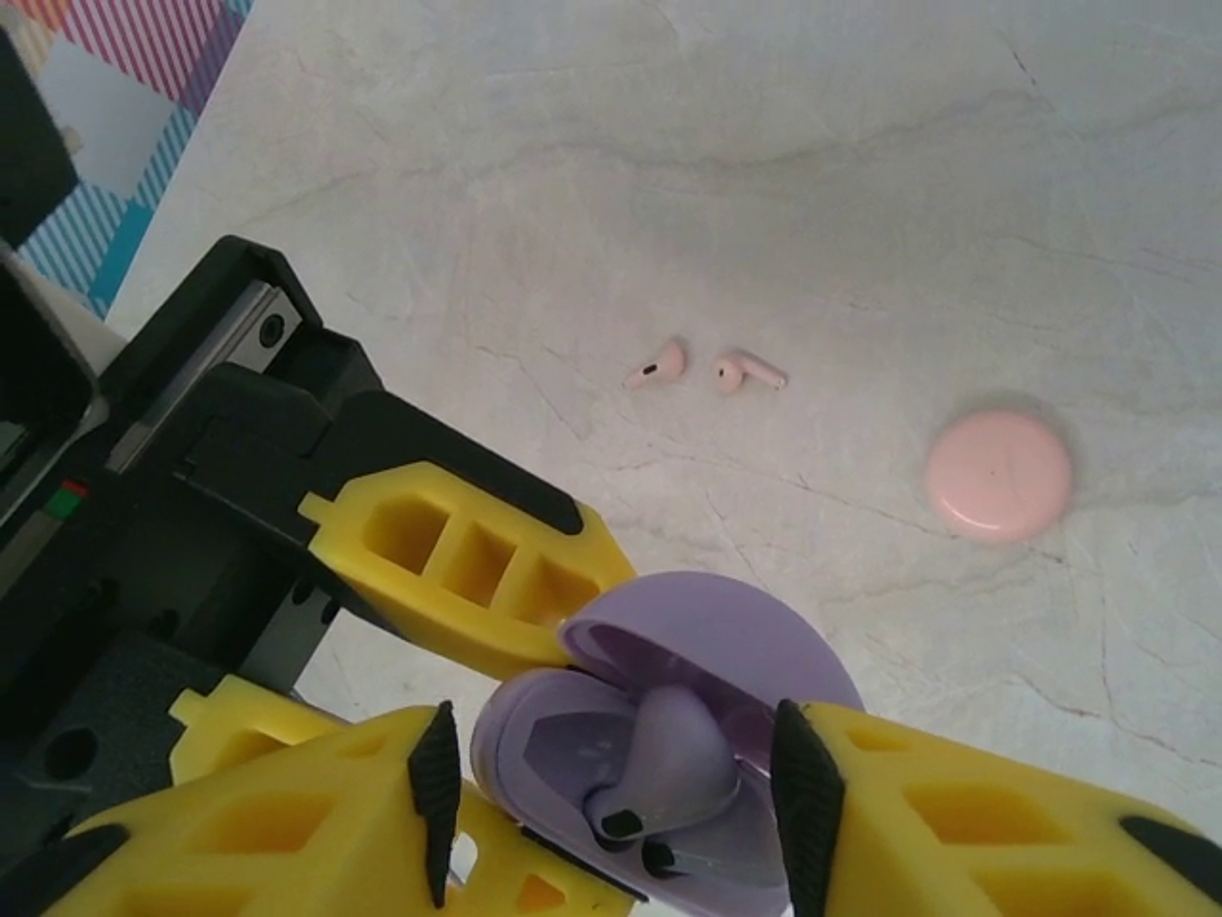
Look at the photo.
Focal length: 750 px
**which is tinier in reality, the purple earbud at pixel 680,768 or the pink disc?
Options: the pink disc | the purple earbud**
the purple earbud

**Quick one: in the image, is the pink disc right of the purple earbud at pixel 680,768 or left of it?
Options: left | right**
right

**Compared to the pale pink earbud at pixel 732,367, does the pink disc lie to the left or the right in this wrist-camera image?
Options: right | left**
right

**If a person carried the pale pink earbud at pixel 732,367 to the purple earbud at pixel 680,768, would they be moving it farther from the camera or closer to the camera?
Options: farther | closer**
closer

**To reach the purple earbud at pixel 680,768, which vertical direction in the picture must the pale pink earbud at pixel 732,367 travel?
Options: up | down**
down

